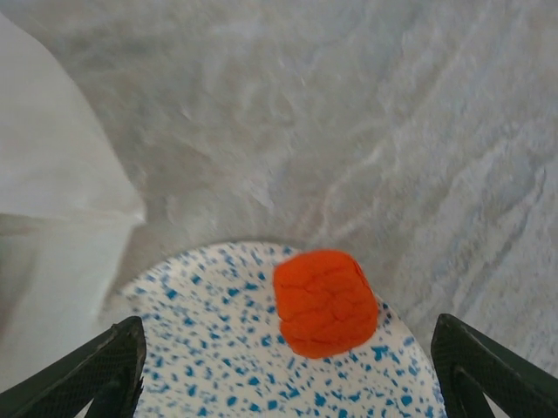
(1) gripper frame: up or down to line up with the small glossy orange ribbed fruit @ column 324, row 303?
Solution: down
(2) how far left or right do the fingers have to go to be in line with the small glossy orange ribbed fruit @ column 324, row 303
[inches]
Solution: 0.7 right
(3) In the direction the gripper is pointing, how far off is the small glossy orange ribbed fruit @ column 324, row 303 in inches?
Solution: 2.5
